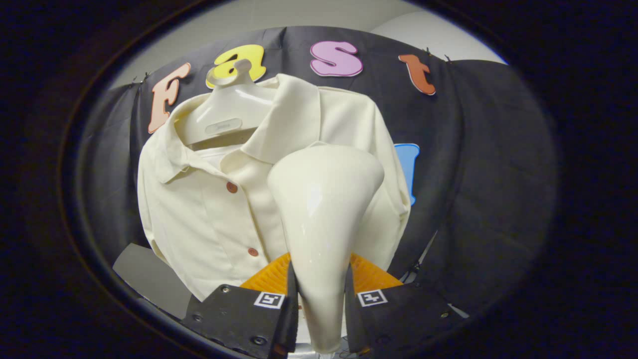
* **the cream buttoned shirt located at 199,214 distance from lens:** 16.4 centimetres.
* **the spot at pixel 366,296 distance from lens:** 6.1 centimetres.
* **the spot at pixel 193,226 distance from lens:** 16.6 centimetres.
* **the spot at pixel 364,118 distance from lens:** 19.3 centimetres.
